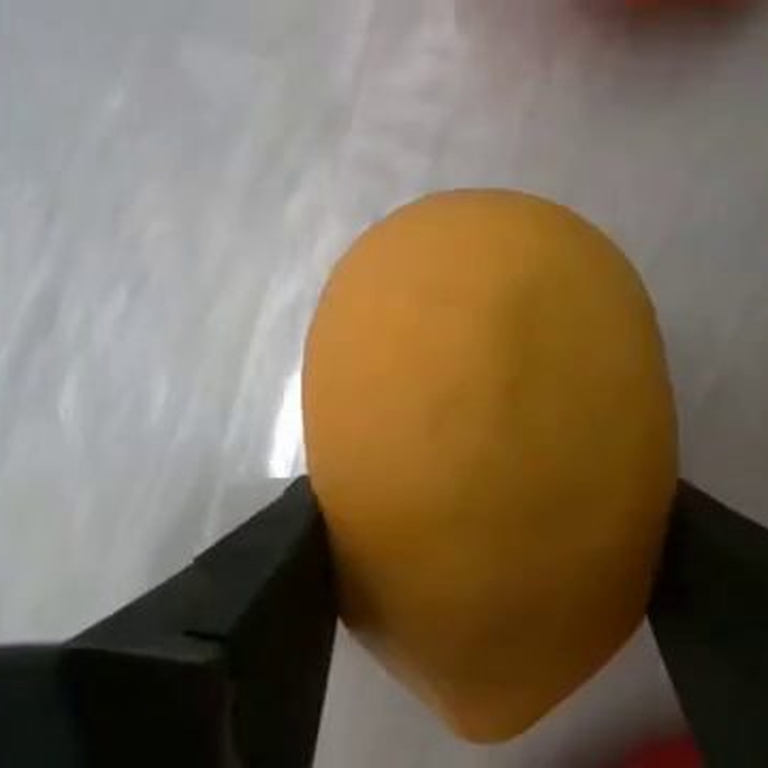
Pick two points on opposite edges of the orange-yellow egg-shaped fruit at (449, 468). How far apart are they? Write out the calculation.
Real size ≈ 4.7 cm
Edge pixels: (310, 482), (677, 446)
Apparent size = √((677 - 310)² + (482 - 446)²) = 369 px
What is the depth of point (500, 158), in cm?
14.9
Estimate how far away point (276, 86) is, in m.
0.152
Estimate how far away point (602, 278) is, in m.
0.085
